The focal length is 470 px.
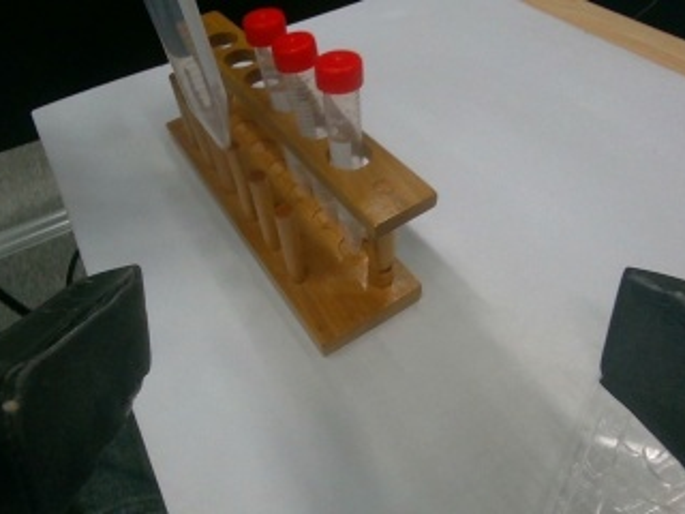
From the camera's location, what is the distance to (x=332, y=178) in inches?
8.65

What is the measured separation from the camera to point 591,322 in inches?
10.38

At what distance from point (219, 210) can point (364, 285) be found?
0.417 feet

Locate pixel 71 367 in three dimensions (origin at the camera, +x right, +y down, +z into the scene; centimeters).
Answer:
(-3.7, 1.5, 6.2)

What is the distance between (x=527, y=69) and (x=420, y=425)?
34.9 cm

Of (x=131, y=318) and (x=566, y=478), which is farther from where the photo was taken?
(x=566, y=478)

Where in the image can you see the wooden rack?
[302,215]

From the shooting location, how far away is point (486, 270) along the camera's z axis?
0.945ft

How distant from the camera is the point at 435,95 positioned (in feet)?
1.341

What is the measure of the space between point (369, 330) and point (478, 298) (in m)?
0.068

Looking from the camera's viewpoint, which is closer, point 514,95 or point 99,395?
point 99,395

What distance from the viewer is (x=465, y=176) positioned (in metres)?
0.341

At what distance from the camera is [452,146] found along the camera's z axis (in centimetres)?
36.3

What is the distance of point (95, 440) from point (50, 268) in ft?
4.138

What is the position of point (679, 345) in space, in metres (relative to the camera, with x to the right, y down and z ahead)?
(0.051, 0.013, 0.071)

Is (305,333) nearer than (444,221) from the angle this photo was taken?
Yes

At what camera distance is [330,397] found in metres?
0.240

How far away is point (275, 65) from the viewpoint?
0.214m
